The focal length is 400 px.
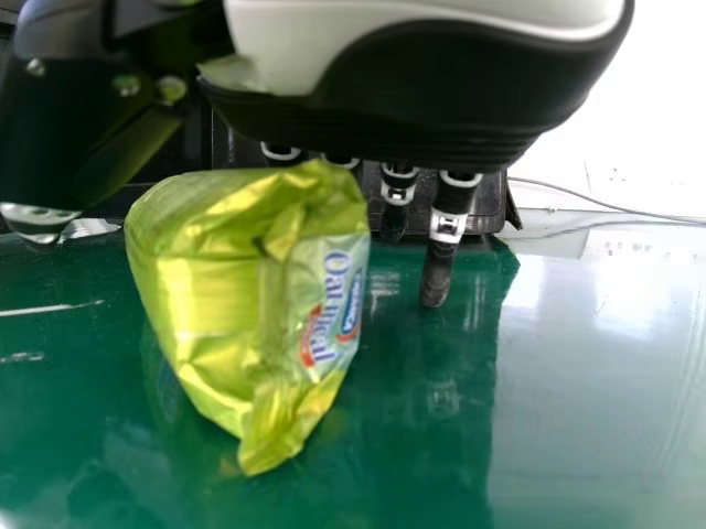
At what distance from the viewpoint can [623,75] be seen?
1.902 ft

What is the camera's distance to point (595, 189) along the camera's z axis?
1.974 ft

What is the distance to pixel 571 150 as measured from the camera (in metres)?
0.622

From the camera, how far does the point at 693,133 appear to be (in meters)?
0.544

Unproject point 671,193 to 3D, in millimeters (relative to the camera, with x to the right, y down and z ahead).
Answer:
(508, -76, 559)

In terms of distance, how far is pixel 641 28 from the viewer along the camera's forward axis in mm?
553

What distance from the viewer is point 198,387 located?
70 mm

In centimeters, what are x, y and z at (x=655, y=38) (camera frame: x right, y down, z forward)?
(50.9, -35.6, 54.6)

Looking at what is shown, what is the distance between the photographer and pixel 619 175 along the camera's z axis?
593 mm

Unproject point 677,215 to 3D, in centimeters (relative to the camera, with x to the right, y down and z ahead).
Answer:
(51.2, -3.8, 54.7)

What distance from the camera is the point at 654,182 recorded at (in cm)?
57.2

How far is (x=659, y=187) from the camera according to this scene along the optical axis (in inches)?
22.36
